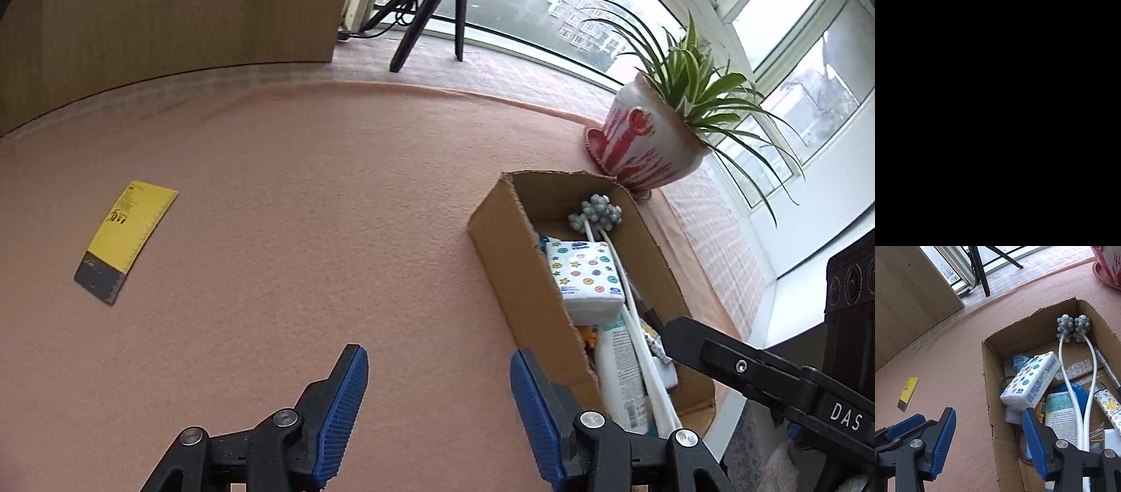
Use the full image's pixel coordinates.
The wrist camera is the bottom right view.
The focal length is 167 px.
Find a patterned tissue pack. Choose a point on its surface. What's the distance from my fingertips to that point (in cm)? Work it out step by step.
Where the fingertips would meet: at (989, 414), depth ≈ 12.9 cm
Patterned tissue pack: at (1031, 386), depth ≈ 16.9 cm
Ahead = object depth − fingertip depth = 16.9 − 12.9 = 4.0 cm
Right of the fingertips ≈ 4.4 cm
Down from the fingertips ≈ -1.8 cm
Straight-line distance = √(ahead² + right² + down²) = √(4.0² + 4.4² + (-1.8)²) = 6.2 cm
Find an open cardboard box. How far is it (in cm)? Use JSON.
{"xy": [990, 386], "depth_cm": 21.6}
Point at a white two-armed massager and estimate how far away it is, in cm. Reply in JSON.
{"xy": [1065, 327], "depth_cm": 20.7}
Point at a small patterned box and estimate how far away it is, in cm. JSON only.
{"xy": [1115, 413], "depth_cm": 13.8}
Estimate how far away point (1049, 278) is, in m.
0.344
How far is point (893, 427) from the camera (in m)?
0.194
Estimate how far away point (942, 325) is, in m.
0.484
